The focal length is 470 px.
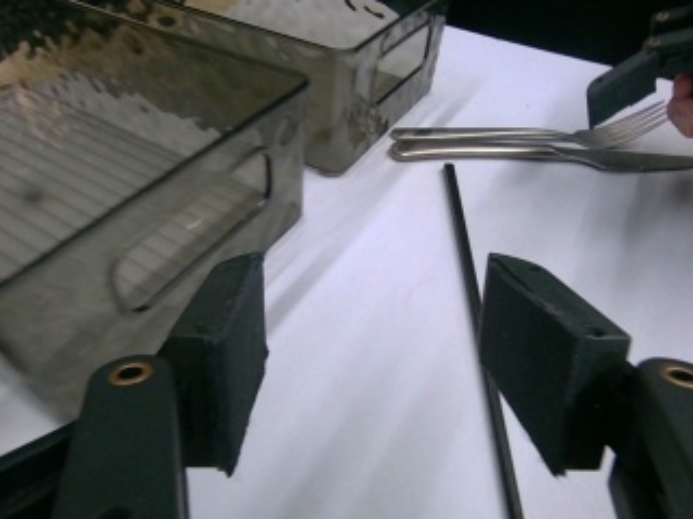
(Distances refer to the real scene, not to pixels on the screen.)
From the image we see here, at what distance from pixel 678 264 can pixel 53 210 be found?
0.334 meters

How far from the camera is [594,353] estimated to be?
7.0 centimetres

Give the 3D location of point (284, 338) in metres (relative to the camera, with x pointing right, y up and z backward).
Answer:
(-0.027, -0.034, -0.201)

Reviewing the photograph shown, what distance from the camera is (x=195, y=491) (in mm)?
156

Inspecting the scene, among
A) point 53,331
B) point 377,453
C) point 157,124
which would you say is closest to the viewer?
point 53,331

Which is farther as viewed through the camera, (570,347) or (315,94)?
(315,94)

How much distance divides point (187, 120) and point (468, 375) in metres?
0.200

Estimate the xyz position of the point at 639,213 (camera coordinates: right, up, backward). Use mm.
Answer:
(174, 28, -282)

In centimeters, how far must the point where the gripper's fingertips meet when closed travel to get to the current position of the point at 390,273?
12.1

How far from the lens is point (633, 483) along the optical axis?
0.065 m

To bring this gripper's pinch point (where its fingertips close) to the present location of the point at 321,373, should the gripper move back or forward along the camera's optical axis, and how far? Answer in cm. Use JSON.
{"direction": "forward", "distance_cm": 7.9}

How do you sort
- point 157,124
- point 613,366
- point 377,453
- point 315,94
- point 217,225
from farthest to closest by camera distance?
1. point 157,124
2. point 315,94
3. point 217,225
4. point 377,453
5. point 613,366

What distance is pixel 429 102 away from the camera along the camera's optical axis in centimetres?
35.4

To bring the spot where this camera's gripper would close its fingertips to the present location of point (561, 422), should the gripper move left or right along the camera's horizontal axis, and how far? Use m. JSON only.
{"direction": "right", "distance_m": 0.026}

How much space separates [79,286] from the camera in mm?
135

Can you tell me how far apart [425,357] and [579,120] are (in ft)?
0.831

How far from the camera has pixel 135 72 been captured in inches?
10.23

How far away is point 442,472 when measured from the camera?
6.63 inches

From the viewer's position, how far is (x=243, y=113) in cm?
23.2

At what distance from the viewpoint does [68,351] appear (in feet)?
0.473

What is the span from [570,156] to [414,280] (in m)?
0.159

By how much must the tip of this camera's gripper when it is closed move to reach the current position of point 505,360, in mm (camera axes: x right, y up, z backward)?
(23, -13, 22)

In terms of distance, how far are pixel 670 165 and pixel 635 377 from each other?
315mm

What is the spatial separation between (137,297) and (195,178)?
47mm

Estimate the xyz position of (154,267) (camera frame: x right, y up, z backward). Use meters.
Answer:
(-0.071, -0.003, -0.172)

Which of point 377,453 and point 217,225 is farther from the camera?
point 217,225

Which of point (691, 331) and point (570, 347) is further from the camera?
point (691, 331)
